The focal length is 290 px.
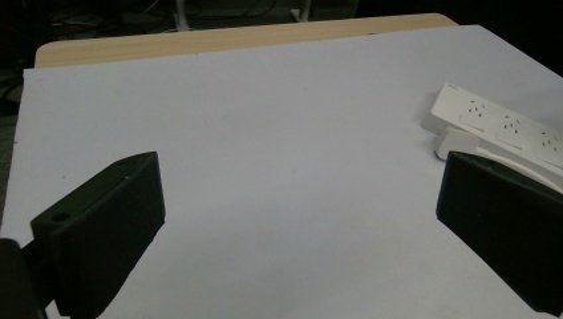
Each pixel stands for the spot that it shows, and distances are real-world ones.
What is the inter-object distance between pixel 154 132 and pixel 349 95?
25.0 cm

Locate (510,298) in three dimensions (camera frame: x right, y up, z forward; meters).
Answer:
(0.193, -0.117, 0.241)

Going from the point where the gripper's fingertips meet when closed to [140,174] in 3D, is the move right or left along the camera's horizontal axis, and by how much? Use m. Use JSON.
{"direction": "left", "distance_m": 0.048}

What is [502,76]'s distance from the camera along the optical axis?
1.591 feet

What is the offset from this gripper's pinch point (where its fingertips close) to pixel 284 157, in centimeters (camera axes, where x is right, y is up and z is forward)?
(-0.7, 0.4, 19.5)

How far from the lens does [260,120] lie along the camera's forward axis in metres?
0.336

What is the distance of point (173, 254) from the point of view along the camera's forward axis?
227 millimetres

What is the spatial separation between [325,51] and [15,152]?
0.404 metres

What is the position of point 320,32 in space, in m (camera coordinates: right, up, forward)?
(0.072, 0.233, 0.528)

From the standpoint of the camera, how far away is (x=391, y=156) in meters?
0.329

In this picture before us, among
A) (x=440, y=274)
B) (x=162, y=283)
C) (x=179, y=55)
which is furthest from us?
(x=179, y=55)

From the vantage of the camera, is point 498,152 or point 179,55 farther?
point 179,55

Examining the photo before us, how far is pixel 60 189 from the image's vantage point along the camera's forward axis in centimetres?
24.8

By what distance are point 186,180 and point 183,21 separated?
155.3 centimetres

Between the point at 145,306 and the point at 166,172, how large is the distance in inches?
4.63

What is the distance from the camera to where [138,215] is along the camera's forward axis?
2.99 inches

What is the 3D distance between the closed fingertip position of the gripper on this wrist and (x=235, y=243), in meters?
0.153

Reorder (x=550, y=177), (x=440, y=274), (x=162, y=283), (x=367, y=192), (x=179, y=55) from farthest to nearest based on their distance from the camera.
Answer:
(x=179, y=55) > (x=550, y=177) > (x=367, y=192) > (x=440, y=274) > (x=162, y=283)

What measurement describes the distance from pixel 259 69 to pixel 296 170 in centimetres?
17.6

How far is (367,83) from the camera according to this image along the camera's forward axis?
41.5 cm

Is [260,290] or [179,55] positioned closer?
[260,290]

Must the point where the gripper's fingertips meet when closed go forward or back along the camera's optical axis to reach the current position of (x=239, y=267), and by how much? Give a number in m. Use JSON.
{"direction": "forward", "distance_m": 0.116}

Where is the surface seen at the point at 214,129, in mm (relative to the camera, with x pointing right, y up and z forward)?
(-74, 33, 317)

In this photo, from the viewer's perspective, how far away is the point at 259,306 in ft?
0.697

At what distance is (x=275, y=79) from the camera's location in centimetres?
39.0

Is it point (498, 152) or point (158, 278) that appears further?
point (498, 152)

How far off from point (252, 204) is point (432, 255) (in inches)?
6.60
